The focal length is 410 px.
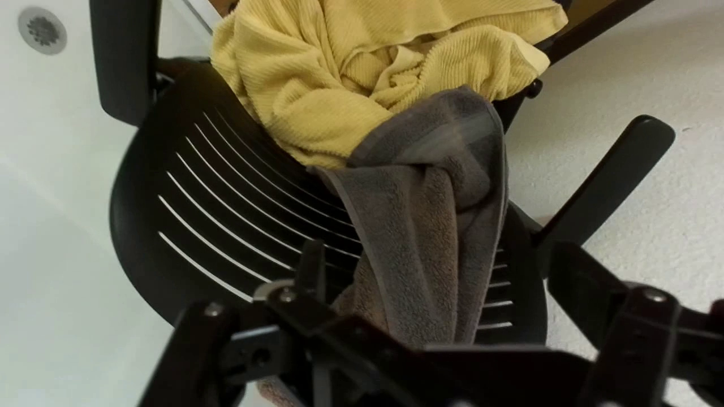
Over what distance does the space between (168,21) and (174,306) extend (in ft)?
2.656

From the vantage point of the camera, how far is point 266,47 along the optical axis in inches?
21.07

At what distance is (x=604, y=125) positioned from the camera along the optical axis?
2.491 feet

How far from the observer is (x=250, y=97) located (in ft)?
1.862

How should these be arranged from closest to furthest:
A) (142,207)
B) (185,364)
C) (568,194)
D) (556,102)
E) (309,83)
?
1. (185,364)
2. (142,207)
3. (309,83)
4. (568,194)
5. (556,102)

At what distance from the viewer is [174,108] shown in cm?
42.2

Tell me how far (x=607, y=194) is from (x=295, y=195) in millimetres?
385

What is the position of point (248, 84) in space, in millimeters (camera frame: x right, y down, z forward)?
(-154, -163, 558)

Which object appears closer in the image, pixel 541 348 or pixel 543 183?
pixel 541 348

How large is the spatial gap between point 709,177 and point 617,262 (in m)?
0.171

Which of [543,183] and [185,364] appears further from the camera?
[543,183]

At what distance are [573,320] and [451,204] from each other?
1.087ft

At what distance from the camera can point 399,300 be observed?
0.388 metres

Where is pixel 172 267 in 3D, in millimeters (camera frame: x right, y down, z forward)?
(-149, 49, 327)

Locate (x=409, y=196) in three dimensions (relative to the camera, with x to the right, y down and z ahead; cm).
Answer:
(5.2, -1.0, 46.3)

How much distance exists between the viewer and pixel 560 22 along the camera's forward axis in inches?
24.28

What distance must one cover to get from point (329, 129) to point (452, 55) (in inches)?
9.09

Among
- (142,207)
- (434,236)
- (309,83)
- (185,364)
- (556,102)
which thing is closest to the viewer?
(185,364)

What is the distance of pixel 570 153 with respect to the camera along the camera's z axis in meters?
0.754

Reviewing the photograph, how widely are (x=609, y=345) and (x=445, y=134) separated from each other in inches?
17.32

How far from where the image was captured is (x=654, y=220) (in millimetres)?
554

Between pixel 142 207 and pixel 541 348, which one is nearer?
pixel 541 348

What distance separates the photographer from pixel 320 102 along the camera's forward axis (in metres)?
0.523
